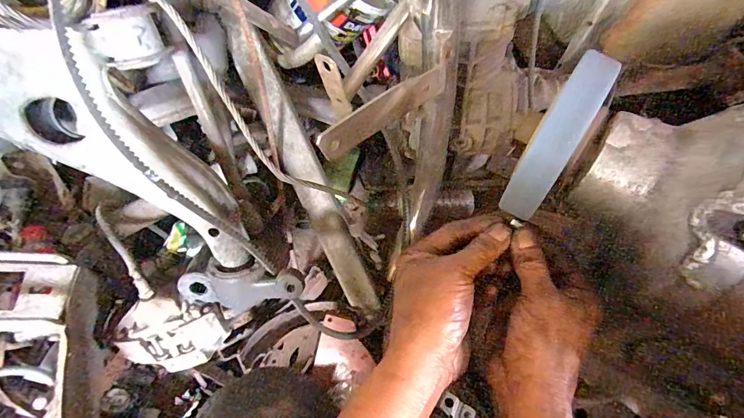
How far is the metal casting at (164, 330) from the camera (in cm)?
55.0
